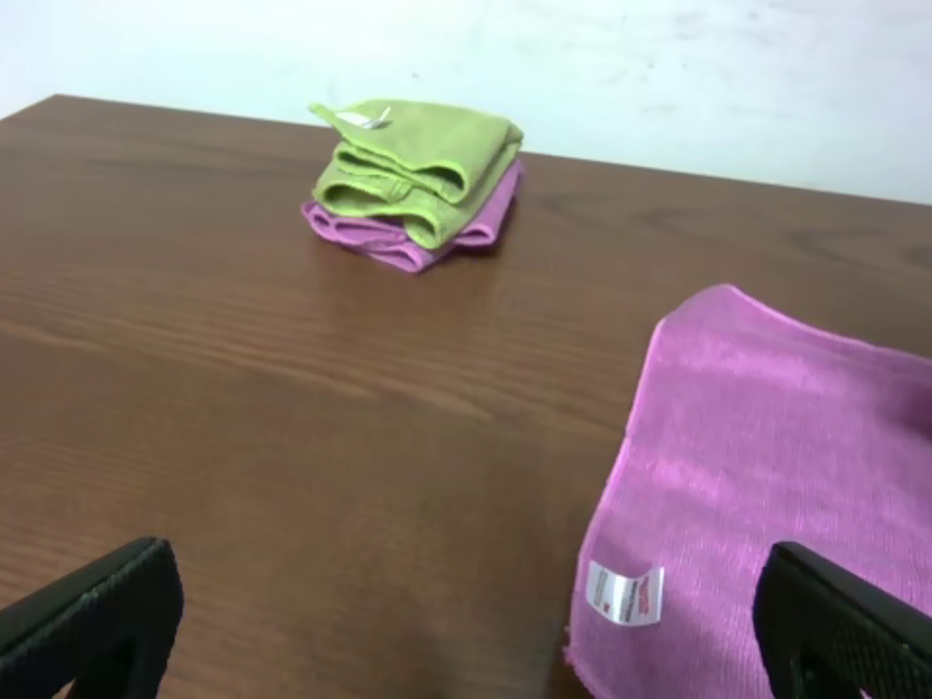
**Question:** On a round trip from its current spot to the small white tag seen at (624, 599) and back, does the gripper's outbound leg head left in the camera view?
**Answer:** no

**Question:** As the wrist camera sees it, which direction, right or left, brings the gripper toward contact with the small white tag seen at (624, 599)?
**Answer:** right

